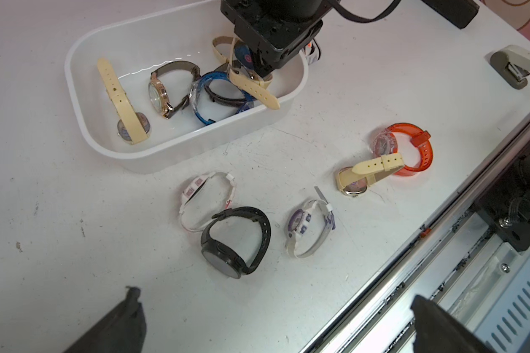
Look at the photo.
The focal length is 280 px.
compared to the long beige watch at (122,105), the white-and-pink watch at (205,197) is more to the right in this shot.
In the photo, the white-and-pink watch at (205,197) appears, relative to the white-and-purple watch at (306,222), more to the left.
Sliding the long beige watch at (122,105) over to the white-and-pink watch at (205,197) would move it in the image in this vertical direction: down.
